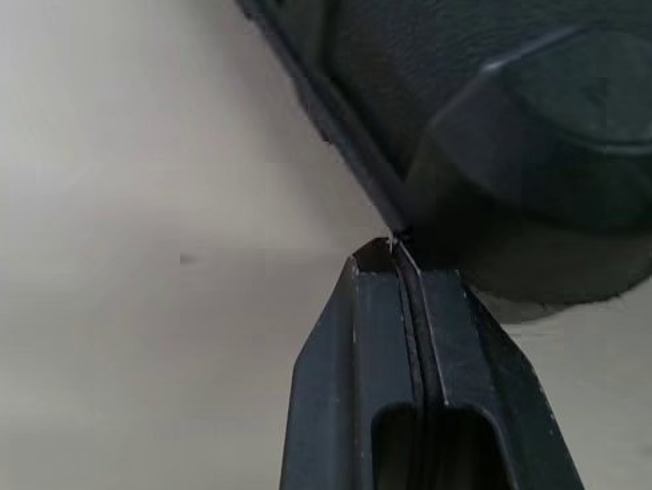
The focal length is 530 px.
The estimated depth of the surface at [458, 358] from the camera is 6.4 centimeters.
Measured from the camera, the surface at [371, 303] is 7.0 centimeters away.
For the surface at [628, 474] versus the surface at [403, 52], the deeper object is the surface at [628, 474].
The estimated distance from the surface at [438, 425] to the surface at [371, 303] is 1.7 centimeters.
The distance between the lens and the surface at [438, 425] is 6.1 centimeters.
Straight-line distance, the surface at [474, 176] to the surface at [403, 52]: 2.3 centimeters.
The surface at [620, 103] appears at a camera distance of 6.6 centimeters.
